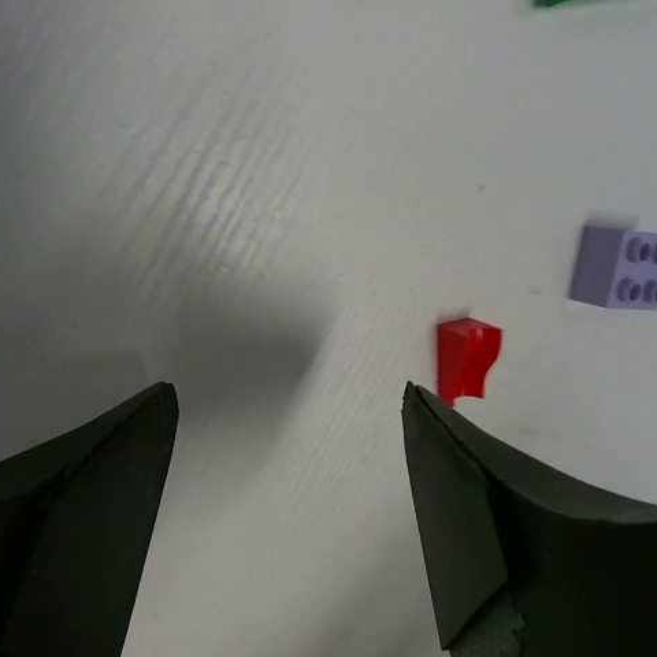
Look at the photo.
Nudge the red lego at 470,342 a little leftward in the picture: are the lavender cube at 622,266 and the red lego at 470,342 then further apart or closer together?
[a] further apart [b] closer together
[a] further apart

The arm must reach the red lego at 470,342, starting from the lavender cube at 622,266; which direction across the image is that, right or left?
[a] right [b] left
[b] left

